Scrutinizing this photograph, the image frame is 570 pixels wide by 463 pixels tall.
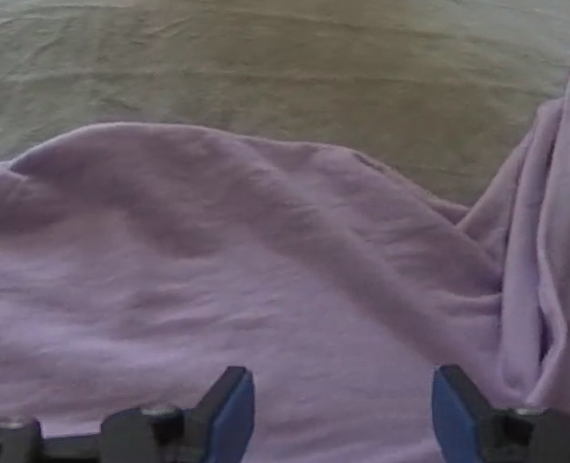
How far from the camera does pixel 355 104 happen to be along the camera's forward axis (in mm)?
301

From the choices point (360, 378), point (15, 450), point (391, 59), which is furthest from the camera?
point (391, 59)

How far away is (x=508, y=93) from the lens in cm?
33.8

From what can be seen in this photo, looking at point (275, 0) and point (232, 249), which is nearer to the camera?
point (232, 249)

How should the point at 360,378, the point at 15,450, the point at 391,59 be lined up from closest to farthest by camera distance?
the point at 15,450 → the point at 360,378 → the point at 391,59

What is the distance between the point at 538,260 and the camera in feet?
0.783

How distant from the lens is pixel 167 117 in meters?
0.272

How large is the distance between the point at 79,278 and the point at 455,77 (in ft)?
0.747

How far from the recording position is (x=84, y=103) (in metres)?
0.268

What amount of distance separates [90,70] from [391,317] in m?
0.174

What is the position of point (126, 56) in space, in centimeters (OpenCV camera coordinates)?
(-7.5, -8.2, 29.6)

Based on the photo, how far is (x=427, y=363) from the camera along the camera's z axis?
20.4cm

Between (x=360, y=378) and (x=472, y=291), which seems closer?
(x=360, y=378)

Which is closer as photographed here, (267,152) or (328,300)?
(328,300)

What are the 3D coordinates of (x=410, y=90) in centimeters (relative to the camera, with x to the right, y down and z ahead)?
(6.2, -7.0, 32.0)

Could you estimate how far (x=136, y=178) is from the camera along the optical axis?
221 millimetres

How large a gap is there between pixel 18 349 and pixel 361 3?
0.942ft

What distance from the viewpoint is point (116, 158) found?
0.725 ft

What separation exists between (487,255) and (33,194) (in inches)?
6.47

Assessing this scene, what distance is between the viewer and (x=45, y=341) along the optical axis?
7.19 inches

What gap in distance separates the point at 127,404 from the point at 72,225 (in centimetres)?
6.7

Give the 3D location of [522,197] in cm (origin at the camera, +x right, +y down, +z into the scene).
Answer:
(9.9, -1.4, 26.4)

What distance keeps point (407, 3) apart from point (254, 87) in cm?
15.2
